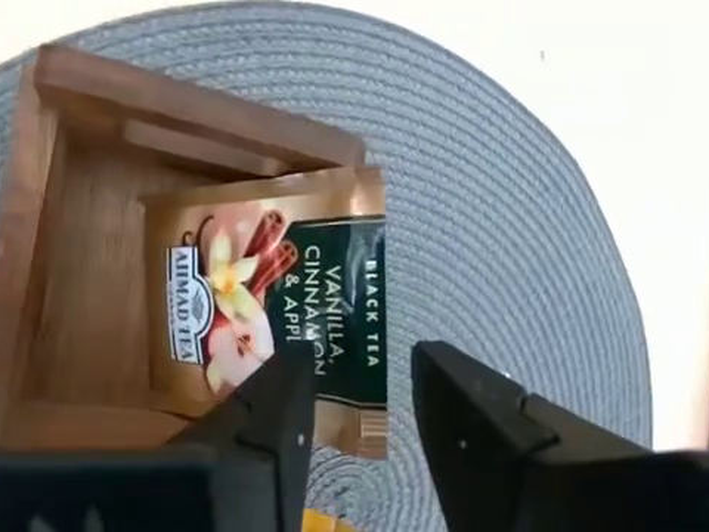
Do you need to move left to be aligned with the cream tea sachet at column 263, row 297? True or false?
true

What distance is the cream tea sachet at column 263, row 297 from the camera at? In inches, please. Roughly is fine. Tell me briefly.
Depth: 4 inches.

